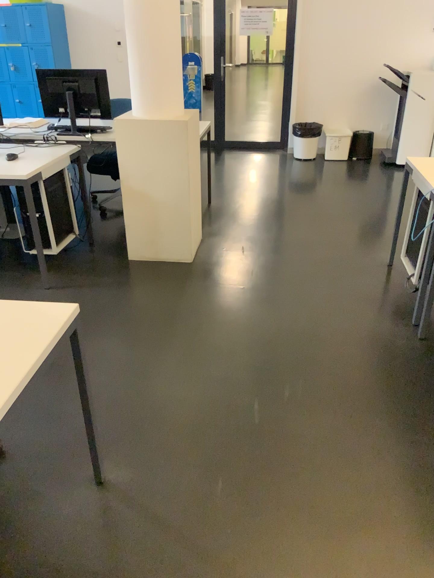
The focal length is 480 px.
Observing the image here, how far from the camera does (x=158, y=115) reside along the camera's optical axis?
301cm

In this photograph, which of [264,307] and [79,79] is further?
[79,79]

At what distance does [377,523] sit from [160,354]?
4.10 ft

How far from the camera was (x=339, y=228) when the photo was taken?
157 inches

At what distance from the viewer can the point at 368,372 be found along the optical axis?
2283 mm

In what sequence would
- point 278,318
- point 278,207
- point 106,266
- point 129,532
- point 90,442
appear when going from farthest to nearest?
1. point 278,207
2. point 106,266
3. point 278,318
4. point 90,442
5. point 129,532

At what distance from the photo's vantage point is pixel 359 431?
195 cm

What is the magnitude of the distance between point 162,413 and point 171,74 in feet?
6.72

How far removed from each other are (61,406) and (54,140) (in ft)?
7.60

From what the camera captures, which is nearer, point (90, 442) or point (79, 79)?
point (90, 442)

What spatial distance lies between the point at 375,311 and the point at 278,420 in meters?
1.09

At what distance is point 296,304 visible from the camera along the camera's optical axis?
2863 mm

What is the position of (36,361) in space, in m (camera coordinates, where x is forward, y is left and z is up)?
(1.18, 0.44, -0.19)

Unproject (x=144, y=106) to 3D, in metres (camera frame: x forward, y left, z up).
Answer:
(2.98, 0.44, 1.09)

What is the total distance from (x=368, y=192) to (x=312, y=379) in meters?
3.25

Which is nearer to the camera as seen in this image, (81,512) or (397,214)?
(81,512)

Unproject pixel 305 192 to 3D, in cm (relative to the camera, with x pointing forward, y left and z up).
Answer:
(496, -92, 93)

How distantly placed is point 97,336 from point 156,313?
1.22ft

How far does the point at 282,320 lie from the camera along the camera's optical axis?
271cm

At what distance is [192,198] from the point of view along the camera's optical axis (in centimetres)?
334

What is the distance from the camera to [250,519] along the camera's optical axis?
1599 mm

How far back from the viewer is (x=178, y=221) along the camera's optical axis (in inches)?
131

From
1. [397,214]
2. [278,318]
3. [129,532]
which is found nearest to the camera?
[129,532]
